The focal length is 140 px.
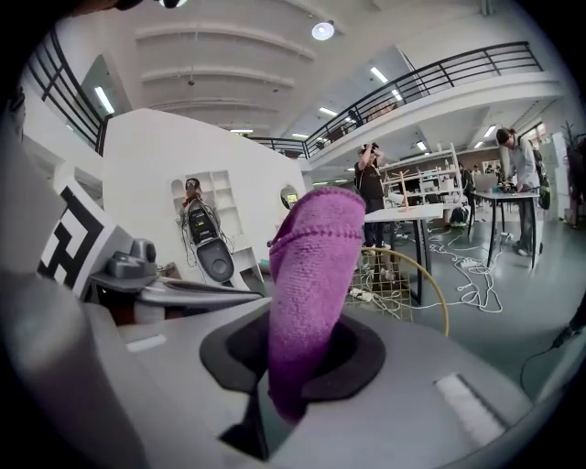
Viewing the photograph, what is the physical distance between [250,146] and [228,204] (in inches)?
50.29

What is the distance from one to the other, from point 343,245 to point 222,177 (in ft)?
8.228

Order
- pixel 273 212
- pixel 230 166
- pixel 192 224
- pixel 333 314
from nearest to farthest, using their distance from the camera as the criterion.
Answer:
pixel 333 314 < pixel 192 224 < pixel 230 166 < pixel 273 212

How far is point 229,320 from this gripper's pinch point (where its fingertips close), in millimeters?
55

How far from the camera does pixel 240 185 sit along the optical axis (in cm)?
224.3

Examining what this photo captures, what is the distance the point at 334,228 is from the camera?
0.062 metres

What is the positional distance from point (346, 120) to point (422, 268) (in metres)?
5.099

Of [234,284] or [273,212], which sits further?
[273,212]

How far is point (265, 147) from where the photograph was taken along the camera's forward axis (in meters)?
2.573

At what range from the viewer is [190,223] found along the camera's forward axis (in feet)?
3.877

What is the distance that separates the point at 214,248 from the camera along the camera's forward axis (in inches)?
50.89

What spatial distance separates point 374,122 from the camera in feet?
8.638

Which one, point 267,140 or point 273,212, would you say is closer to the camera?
point 273,212

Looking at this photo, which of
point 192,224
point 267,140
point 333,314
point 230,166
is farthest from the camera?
point 267,140

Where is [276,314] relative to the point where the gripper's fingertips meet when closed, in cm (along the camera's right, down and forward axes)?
(-0.2, -1.1, -4.3)

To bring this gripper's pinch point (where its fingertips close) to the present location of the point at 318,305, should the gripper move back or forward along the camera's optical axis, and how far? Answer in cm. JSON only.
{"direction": "back", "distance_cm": 4.9}

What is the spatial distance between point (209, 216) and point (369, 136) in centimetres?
406.9

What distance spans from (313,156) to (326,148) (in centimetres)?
67.6

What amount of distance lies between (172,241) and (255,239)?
134.1cm

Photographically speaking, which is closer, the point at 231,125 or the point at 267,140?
the point at 267,140

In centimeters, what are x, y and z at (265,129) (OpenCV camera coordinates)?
(-158.8, -550.3, 640.5)

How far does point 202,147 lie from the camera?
1.850 metres

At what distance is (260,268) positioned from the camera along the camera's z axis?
231.3 centimetres

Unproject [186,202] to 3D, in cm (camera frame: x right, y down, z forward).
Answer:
(-115.8, -30.3, 123.1)

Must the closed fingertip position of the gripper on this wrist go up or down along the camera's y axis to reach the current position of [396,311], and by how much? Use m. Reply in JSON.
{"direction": "down", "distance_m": 0.574}

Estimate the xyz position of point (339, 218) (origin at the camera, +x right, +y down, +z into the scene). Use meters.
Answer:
(0.021, -0.006, 0.064)

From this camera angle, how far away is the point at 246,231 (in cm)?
233.4
